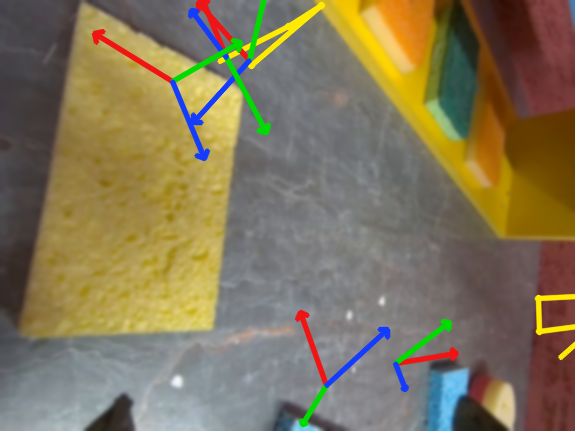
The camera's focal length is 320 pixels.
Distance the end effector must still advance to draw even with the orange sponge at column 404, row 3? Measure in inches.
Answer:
9.5in
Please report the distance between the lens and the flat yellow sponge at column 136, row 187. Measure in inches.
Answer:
5.4in
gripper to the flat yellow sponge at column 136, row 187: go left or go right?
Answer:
left
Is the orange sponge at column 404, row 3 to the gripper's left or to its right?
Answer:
right
